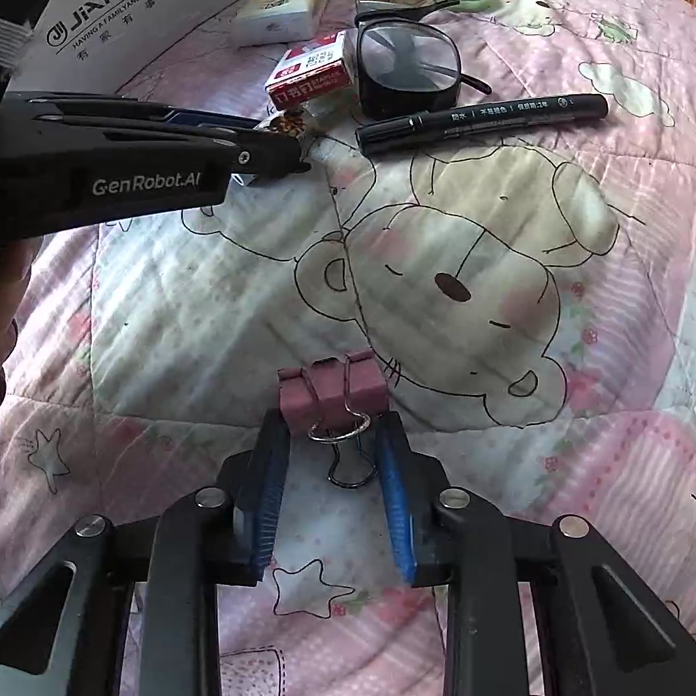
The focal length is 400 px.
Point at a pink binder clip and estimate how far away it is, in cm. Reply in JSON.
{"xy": [332, 398], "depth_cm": 11.4}
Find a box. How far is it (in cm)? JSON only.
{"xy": [315, 68], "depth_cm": 15.1}
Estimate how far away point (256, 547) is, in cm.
6.7
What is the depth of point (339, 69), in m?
0.148
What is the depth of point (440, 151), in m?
0.162
